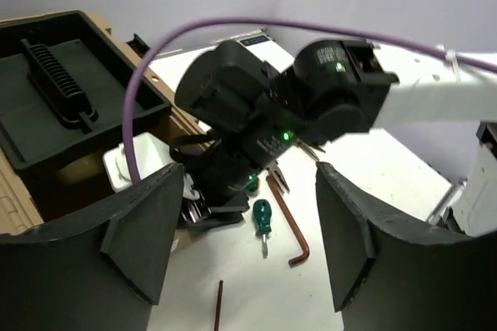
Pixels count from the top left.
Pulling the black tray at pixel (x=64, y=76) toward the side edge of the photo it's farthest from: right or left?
right
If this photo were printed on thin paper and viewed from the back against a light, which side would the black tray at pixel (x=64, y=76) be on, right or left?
right
